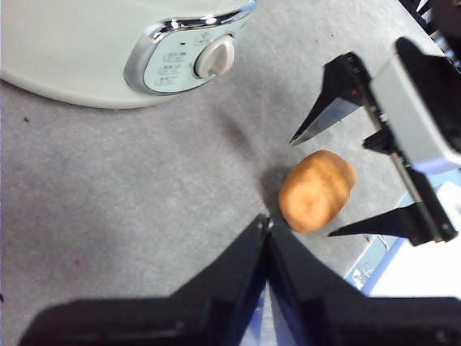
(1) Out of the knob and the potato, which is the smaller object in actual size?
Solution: knob
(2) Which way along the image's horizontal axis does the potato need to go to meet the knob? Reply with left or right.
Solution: left
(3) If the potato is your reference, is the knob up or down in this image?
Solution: up
